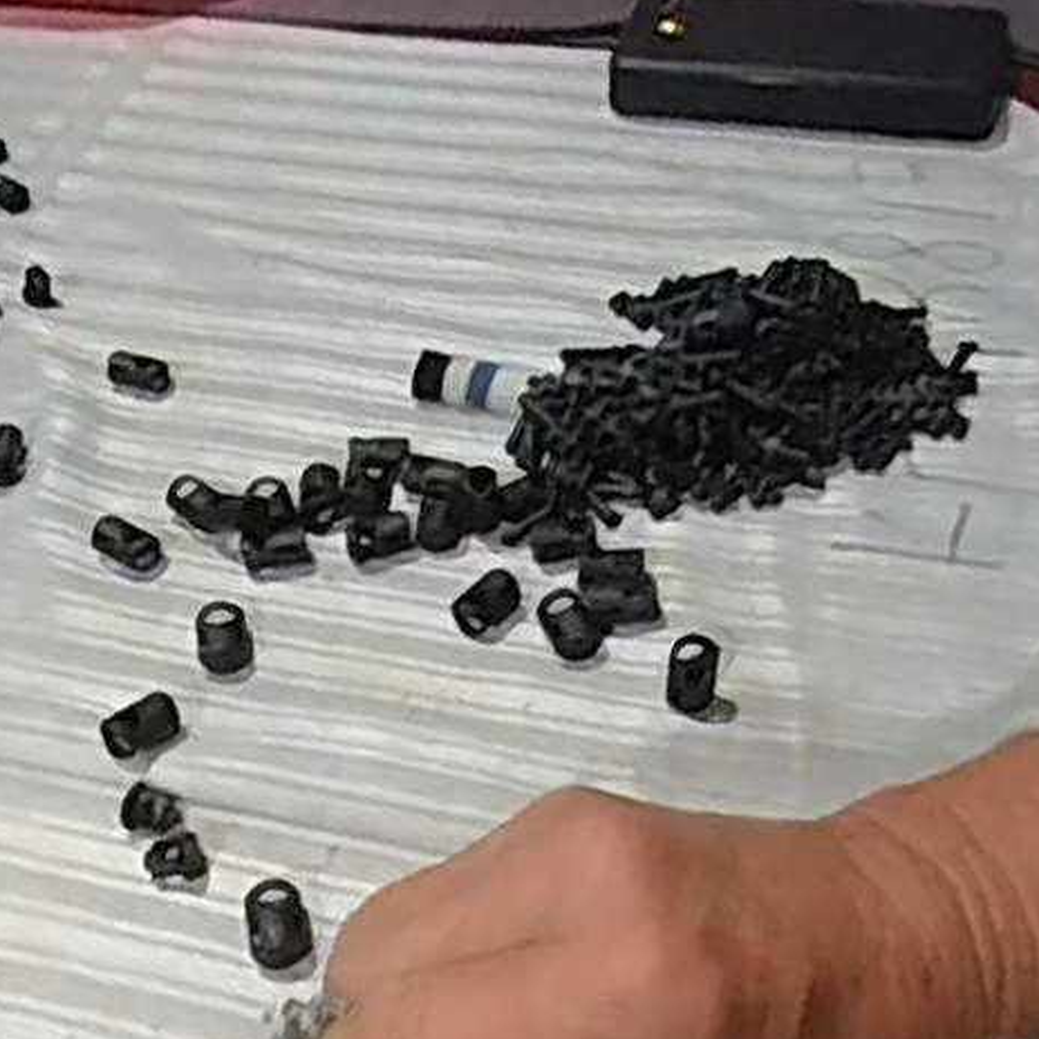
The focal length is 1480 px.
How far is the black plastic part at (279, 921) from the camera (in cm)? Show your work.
Endpoints: (279, 878), (279, 975)
Physical size ≈ 2.4 cm
Size in the image = 975 - 878 = 97 px
Distance from the camera = focal length * physical size / size in the image = 1480 * 2.4 / 97 = 36.6 cm
